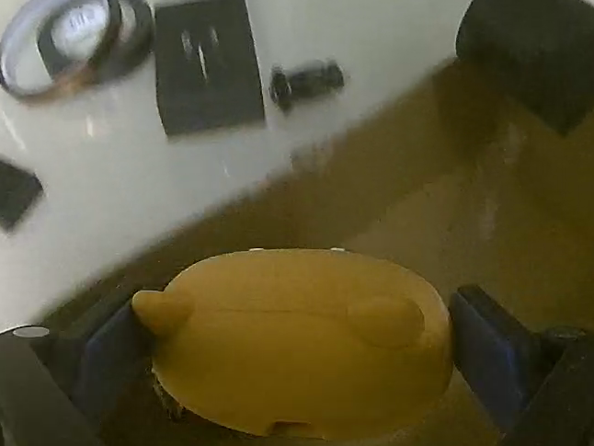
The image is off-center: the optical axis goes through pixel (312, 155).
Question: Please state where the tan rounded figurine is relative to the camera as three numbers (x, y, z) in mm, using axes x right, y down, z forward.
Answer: (0, 40, 127)

